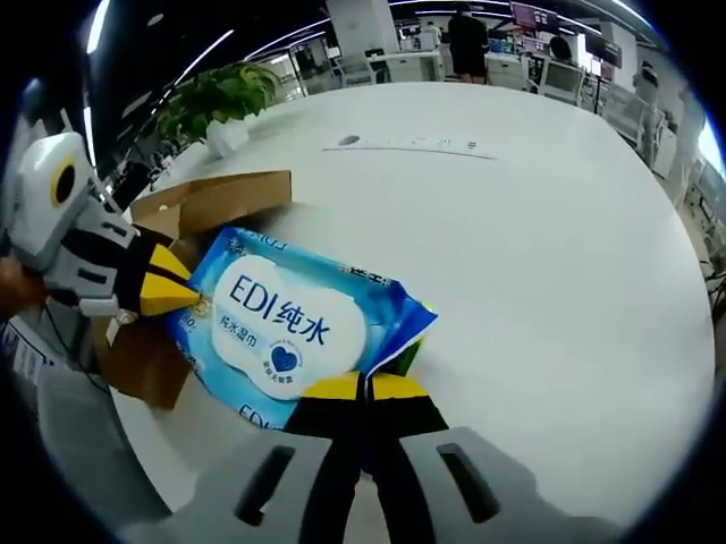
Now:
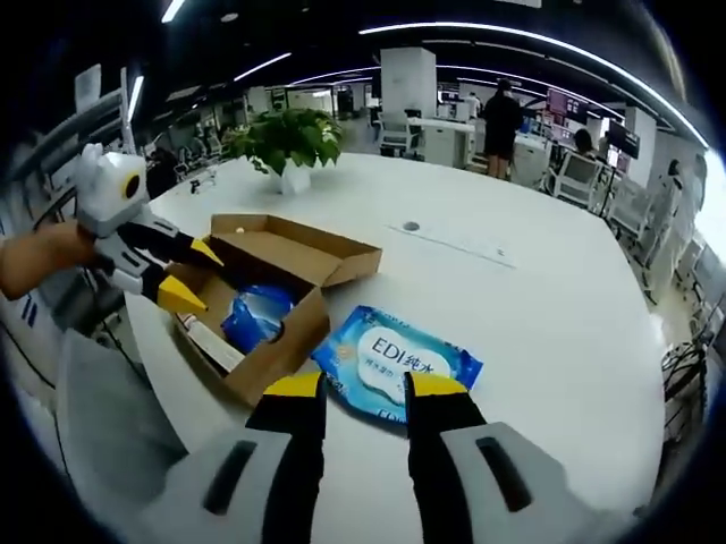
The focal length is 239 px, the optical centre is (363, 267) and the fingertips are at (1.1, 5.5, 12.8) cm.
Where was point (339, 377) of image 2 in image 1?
[191, 349]
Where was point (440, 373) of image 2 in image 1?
[346, 337]
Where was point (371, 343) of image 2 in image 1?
[229, 287]
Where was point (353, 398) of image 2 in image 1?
[211, 382]
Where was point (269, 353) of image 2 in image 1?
[135, 335]
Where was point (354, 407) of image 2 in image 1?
[215, 396]
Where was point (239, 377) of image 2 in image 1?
[115, 370]
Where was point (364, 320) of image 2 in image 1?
[231, 250]
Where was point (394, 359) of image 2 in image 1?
[259, 313]
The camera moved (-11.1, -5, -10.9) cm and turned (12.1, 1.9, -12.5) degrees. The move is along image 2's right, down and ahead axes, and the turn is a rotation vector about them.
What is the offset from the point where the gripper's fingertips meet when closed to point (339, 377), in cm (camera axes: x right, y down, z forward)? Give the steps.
Same point in image 1: (191, 349)
Lens distortion: too large to triangulate
Depth by eye ≈ 23.9 cm
Right of the camera ≈ -2.6 cm
Down from the camera ≈ 12.0 cm
Offset = (right, down, depth) - fingertips = (-2.6, 12.0, 23.9) - (1.1, 5.5, 12.8) = (-3.7, 6.5, 11.1) cm
Between the fingers? no
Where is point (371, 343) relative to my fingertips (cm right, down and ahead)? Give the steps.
Same point in image 1: (229, 287)
Lens distortion: noticeable, but triangulation still works here
With the camera's turn undone = (229, 287) rotated by (-12.1, -1.9, 12.5) degrees = (208, 308)
Parallax in x = 208 - 371 = -163 px
Pixels from centre = 208 - 363 = -155 px
Depth = (focal length · move right - pixels from centre · move ahead) / parallax = (239 · (-11.1) - (-155) · (-10.9)) / (-163) = (-2652.9 - 1689.5) / (-163) = -4342.4 / (-163) = 26.6 cm
Right of the camera ≈ 0.9 cm
Down from the camera ≈ 8.8 cm
Offset = (right, down, depth) - fingertips = (0.9, 8.8, 26.6) - (1.1, 5.5, 12.8) = (-0.2, 3.3, 13.8) cm
Between the fingers? no
